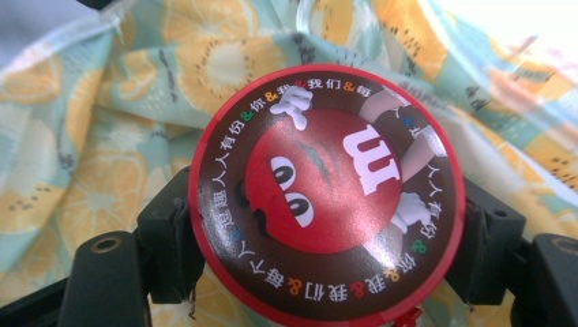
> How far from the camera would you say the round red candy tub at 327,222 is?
I'd say 0.071 m.
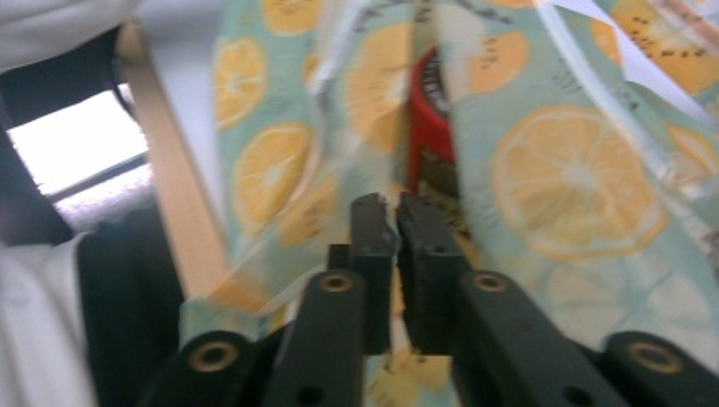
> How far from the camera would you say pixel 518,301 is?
I'd say 0.063 m.
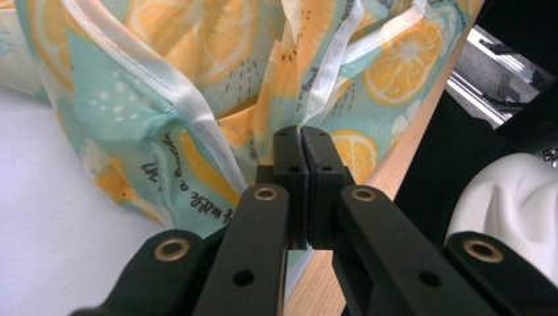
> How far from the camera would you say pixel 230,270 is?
I'd say 0.053 m.
